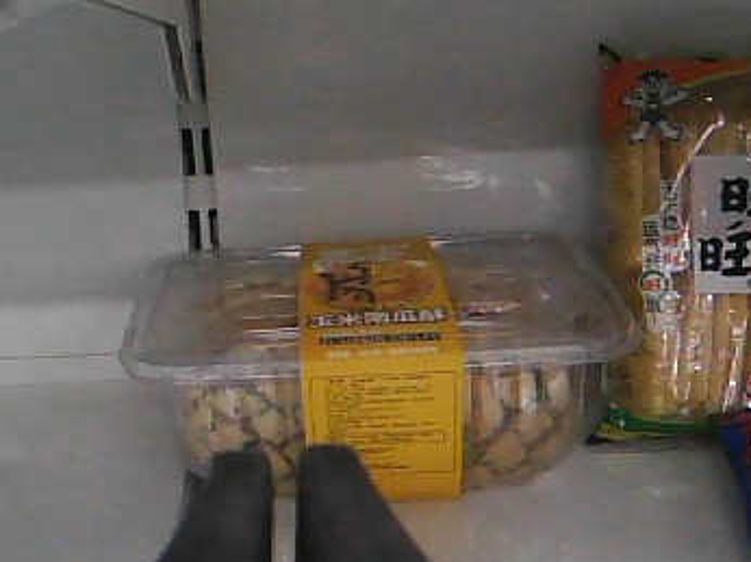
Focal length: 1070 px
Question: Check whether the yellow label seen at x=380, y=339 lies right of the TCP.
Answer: yes

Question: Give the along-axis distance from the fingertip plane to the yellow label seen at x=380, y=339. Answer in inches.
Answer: 13.3 inches

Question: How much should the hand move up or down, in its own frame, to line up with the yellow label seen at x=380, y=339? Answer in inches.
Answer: down by 5.3 inches

